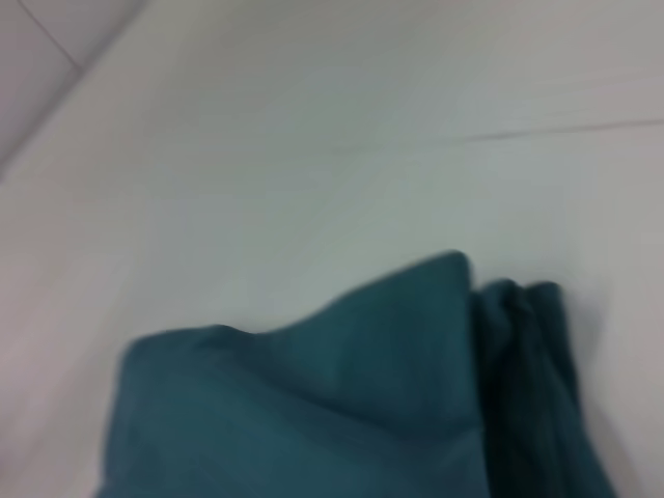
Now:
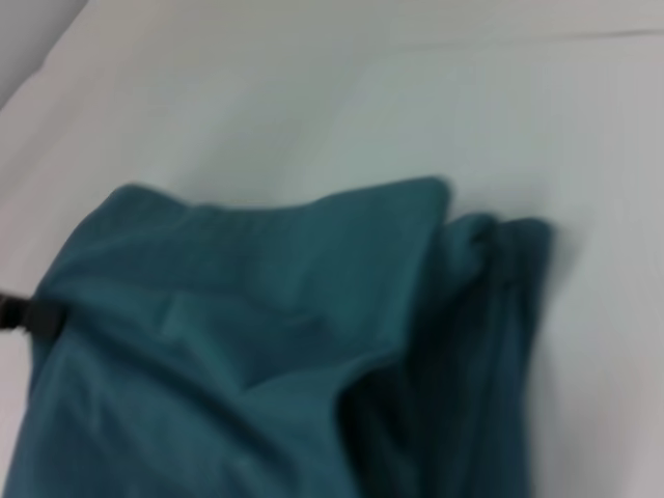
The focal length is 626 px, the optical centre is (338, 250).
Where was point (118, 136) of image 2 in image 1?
[62, 236]
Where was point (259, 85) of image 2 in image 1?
[192, 185]
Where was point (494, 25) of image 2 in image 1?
[389, 129]
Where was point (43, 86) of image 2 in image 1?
out of view
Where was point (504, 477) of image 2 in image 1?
out of view
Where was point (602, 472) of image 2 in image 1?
out of view
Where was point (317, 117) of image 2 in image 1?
[242, 212]
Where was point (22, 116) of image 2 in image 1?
out of view
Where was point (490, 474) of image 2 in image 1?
out of view
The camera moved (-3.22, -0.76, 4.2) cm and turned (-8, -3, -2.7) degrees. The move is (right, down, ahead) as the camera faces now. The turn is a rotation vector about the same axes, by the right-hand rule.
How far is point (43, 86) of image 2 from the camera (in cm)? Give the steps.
Match in image 1: out of view, so can't triangulate
Depth by eye ≈ 74.8 cm
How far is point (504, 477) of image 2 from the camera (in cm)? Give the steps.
Match in image 1: out of view, so can't triangulate
Depth by eye ≈ 25.9 cm
